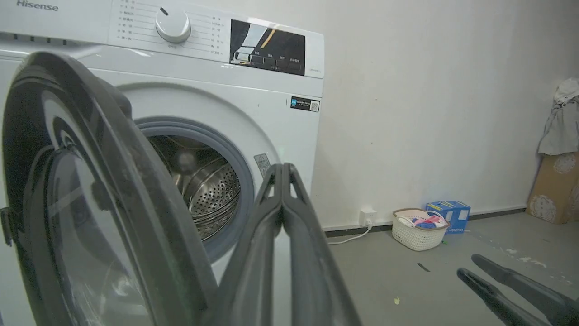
Question: What distance is the white wall socket located at (368, 214) from the camera at? [mm] Use a full sentence.
Answer: The white wall socket located at (368, 214) appears at a camera distance of 1287 millimeters.

Question: Between the round white dial located at (172, 19) and the black display located at (266, 48), which is at greater depth? Use a full sentence.
Answer: Comparing the round white dial located at (172, 19) with the black display located at (266, 48), the object at greater depth is the black display.

Question: How long is it, the black display located at (266, 48)? [mm] Use a full sentence.
Answer: The estimate for the length of the black display located at (266, 48) is 145 millimeters.

Question: Of the blue box located at (453, 209) and the washing machine located at (161, 95), which has the smaller depth? Use a full sentence.
Answer: Between the blue box located at (453, 209) and the washing machine located at (161, 95), the lens is nearest to the washing machine.

Question: Before I do anything, I need to know how wide the black display located at (266, 48) is. [mm] Use a full sentence.
Answer: The real-world width of the black display located at (266, 48) is close to 78 millimeters.

Question: What is the distance between the blue box located at (453, 209) and the round white dial located at (172, 19), measured point to point? [mm] Use a full sentence.
Answer: The vector from the blue box located at (453, 209) to the round white dial located at (172, 19) has a length of 1698 millimeters.

